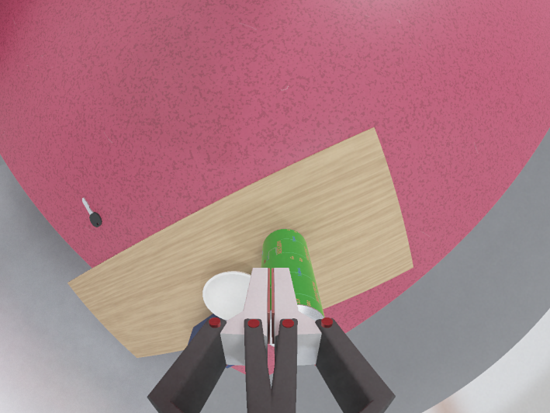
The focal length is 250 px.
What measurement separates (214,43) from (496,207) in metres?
1.983

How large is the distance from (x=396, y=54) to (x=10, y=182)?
41.49 inches

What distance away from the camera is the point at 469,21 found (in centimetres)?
19.2

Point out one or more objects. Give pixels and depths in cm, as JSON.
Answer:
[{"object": "key", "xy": [93, 215], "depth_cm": 28.0}, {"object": "can", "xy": [297, 259], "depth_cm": 22.5}, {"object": "bowl", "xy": [226, 293], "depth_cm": 31.8}]

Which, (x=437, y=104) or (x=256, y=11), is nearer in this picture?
(x=256, y=11)

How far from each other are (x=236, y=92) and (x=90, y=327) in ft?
2.276

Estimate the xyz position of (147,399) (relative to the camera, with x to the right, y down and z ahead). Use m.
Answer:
(-0.343, 0.517, 0.463)

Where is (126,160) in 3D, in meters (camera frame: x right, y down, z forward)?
(-0.178, -0.055, 0.259)

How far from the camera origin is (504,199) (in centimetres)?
126.8

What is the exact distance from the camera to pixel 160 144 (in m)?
0.254

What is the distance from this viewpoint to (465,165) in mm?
264

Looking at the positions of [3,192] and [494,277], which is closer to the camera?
[3,192]

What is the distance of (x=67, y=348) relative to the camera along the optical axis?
1.287ft

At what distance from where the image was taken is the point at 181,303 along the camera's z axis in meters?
0.332

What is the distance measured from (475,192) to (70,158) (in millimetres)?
570

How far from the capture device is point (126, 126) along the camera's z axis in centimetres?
24.5

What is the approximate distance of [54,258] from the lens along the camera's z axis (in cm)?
52.4

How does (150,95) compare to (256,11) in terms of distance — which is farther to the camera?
(150,95)
